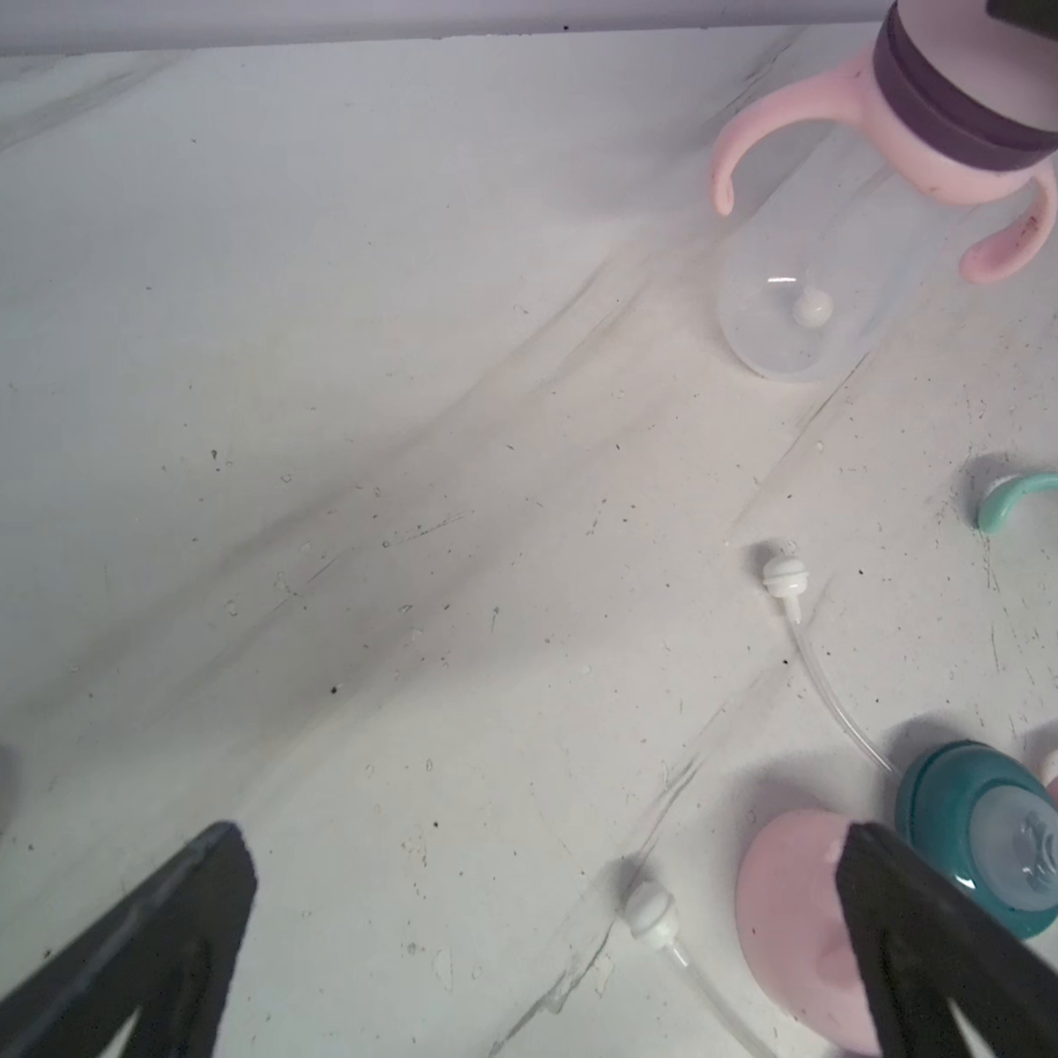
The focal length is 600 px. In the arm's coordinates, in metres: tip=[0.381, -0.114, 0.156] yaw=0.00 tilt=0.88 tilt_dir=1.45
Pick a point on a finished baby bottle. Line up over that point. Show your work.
Finished baby bottle: pixel (960, 97)
Going straight down, the gripper lands at: (500, 819)
Gap right in the picture ≈ 0.118 m
Gap up in the picture ≈ 0.185 m
Picture right, in the arm's axes = (cos(yaw), sin(yaw)) = (cos(0.00), sin(0.00)) = (1.000, 0.000)
Picture up, in the arm's axes = (-sin(yaw), cos(yaw)) = (0.000, 1.000)
Move = gap right × picture right + gap up × picture up = 0.118 × (1.000, 0.000) + 0.185 × (0.000, 1.000) = (0.118, 0.185) m
New position = tip + move = (0.381, -0.114) + (0.118, 0.185) = (0.499, 0.071) m
Distance to move = √(0.118² + 0.185²) = 0.219 m
Lined up to begin with (within 0.02 m)? 0.219 ≥ 0.02, so no
